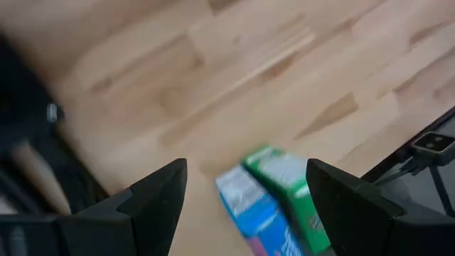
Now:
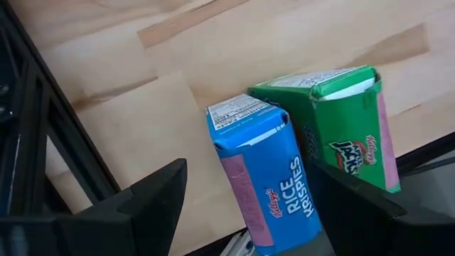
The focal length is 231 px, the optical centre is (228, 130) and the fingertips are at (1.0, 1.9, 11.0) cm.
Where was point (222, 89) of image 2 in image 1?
[222, 161]
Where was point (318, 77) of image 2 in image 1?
[292, 174]
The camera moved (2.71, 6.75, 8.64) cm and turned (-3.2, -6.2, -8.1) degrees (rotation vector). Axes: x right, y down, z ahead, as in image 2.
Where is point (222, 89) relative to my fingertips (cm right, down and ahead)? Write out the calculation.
Match in image 1: (222, 161)
Lens distortion: small
With the camera's turn undone = (222, 161) rotated by (3.2, 6.2, 8.1) degrees = (244, 149)
Parallax in y = 149 − 89 = 60 px
Pixels from centre = 149 − 130 = 19 px
Depth = (focal length × move down − pixels from centre × move ahead) ÷ parallax = (231 × 6.75 − 19 × 8.64) ÷ 60 = (1559.25 − 164.16) ÷ 60 = 1395.09 ÷ 60 = 23.3 cm
Right of the camera = (x − centre x) × depth ÷ focal length = (222 − 228) × 23.3 ÷ 231 = -0.6 cm
Down from the camera = (y − centre y) × depth ÷ focal length = (89 − 130) × 23.3 ÷ 231 = -4.1 cm
Offset = (right, down, depth) − fingertips = (-0.6, -4.1, 23.3) − (1.0, 1.9, 11.0) = (-1.6, -6.0, 12.3) cm
Between the fingers? no
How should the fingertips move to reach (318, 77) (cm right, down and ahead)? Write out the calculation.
Match in image 1: (292, 174)
Lens distortion: small
With the camera's turn undone = (292, 174) rotated by (3.2, 6.2, 8.1) degrees = (313, 173)
Parallax in y = 173 − 77 = 96 px
Pixels from centre = 173 − 130 = 43 px
Depth = (focal length × move down − pixels from centre × move ahead) ÷ parallax = (231 × 6.75 − 43 × 8.64) ÷ 96 = (1559.25 − 371.52) ÷ 96 = 1187.73 ÷ 96 = 12.4 cm
Right of the camera = (x − centre x) × depth ÷ focal length = (318 − 228) × 12.4 ÷ 231 = 4.8 cm
Down from the camera = (y − centre y) × depth ÷ focal length = (77 − 130) × 12.4 ÷ 231 = -2.8 cm
Offset = (right, down, depth) − fingertips = (4.8, -2.8, 12.4) − (1.0, 1.9, 11.0) = (3.8, -4.7, 1.4) cm
Between the fingers? no
